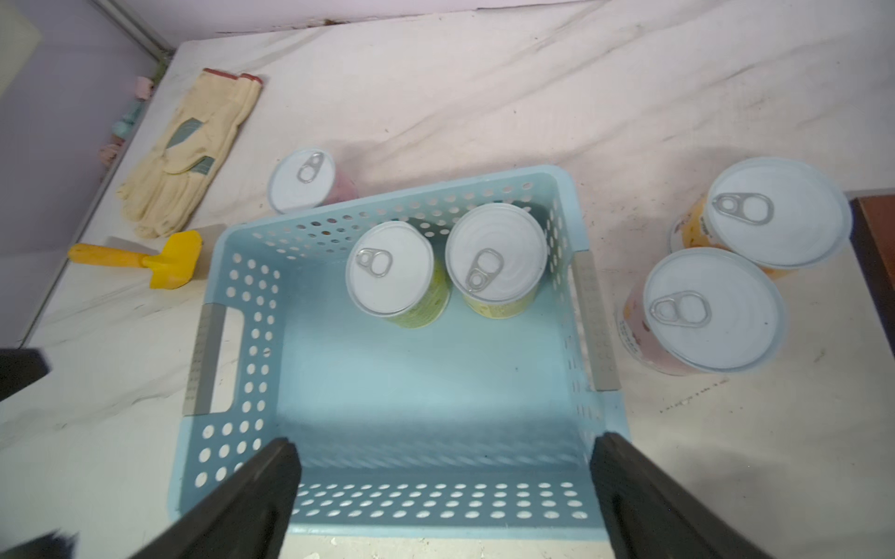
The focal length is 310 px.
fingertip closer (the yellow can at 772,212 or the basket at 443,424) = the basket
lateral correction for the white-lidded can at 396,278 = left
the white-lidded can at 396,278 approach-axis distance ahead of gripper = 0.159 m
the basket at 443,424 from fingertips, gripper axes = left by 0.001 m, down by 0.138 m and forward by 0.122 m
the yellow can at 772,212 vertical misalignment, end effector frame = up by 0.029 m
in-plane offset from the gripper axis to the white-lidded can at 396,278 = left by 0.038 m and down by 0.027 m
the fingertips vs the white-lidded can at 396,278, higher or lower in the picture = lower
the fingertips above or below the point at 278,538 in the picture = above
